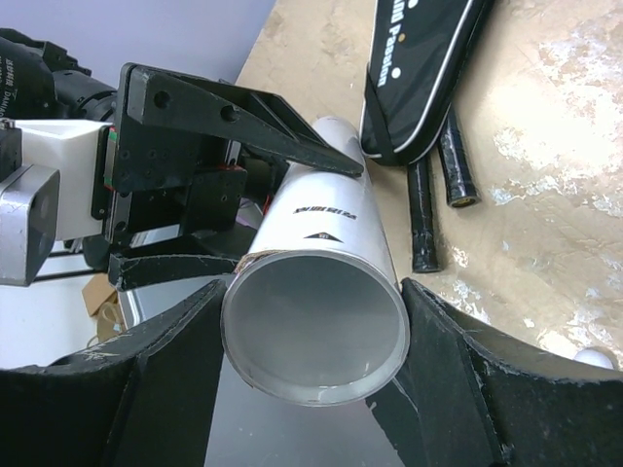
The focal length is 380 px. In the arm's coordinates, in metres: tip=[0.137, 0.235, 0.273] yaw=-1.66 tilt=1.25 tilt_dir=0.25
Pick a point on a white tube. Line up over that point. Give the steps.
White tube: at (316, 321)
Going straight down, the gripper lands at: (315, 285)
Error right in the image ≈ -0.003 m
Error up in the image ≈ -0.014 m
Image right, in the arm's axes = (cos(yaw), sin(yaw)) = (cos(-1.66), sin(-1.66)) = (-0.089, -0.996)
Image up, in the arm's axes = (-sin(yaw), cos(yaw)) = (0.996, -0.089)
Move = error right × image right + error up × image up = -0.003 × (-0.089, -0.996) + (-0.014) × (0.996, -0.089) = (-0.014, 0.004) m
Goal = tip + move = (0.137, 0.235) + (-0.014, 0.004) = (0.123, 0.239) m
Distance to move = √((-0.014)² + 0.004²) = 0.015 m
Already lined up (within 0.02 m)? 0.015 < 0.02, so yes
